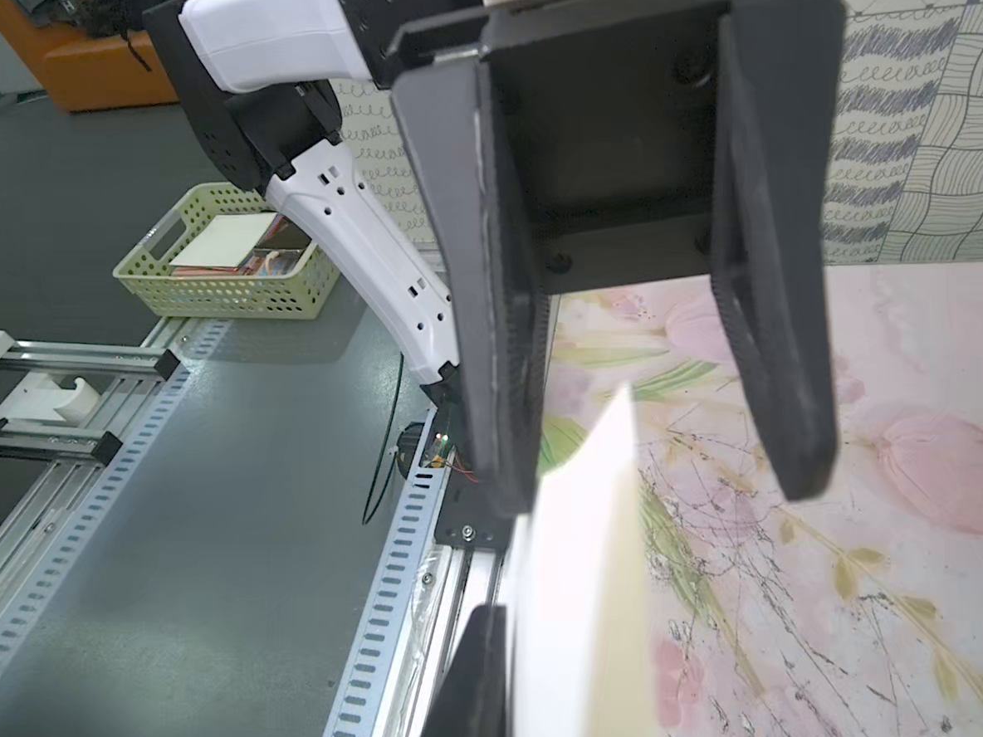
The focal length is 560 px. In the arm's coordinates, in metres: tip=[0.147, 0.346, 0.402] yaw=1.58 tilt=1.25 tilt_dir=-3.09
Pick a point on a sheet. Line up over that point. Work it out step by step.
Sheet: at (584, 599)
Where the gripper would land: (527, 628)
Gap right in the image ≈ 0.010 m
Gap up in the image ≈ -0.004 m
Image right, in the arm's axes = (cos(yaw), sin(yaw)) = (cos(1.58), sin(1.58)) = (-0.009, 1.000)
Image up, in the arm's axes = (-sin(yaw), cos(yaw)) = (-1.000, -0.009)
Move = gap right × image right + gap up × image up = 0.010 × (-0.009, 1.000) + (-0.004) × (-1.000, -0.009) = (0.004, 0.010) m
Goal = tip + move = (0.147, 0.346) + (0.004, 0.010) = (0.151, 0.356) m
Distance to move = √(0.004² + 0.010²) = 0.011 m
Lined up to begin with (within 0.02 m)? 0.011 < 0.02, so yes
